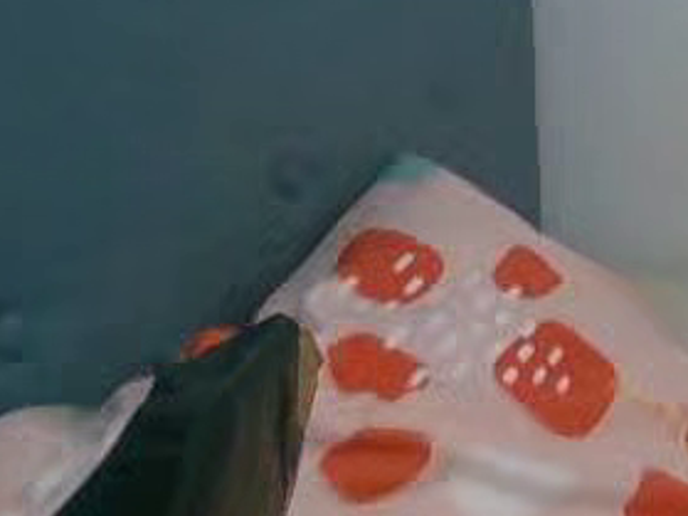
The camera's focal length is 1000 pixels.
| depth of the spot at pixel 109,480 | 8.0 cm |
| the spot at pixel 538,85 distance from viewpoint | 96.6 cm |
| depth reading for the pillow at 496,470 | 47.8 cm |
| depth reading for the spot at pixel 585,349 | 57.6 cm |
